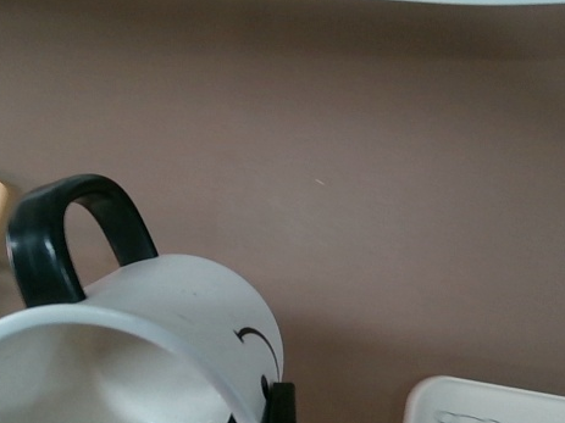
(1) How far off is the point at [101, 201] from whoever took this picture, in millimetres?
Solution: I'd say 161 millimetres.
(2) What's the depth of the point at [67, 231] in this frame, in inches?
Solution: I'd estimate 19.2 inches.
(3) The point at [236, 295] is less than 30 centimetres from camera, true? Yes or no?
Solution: Yes
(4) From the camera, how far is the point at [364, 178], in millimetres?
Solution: About 468 millimetres.
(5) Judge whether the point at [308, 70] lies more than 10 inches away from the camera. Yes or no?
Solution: Yes
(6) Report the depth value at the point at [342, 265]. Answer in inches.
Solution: Its depth is about 18.1 inches.
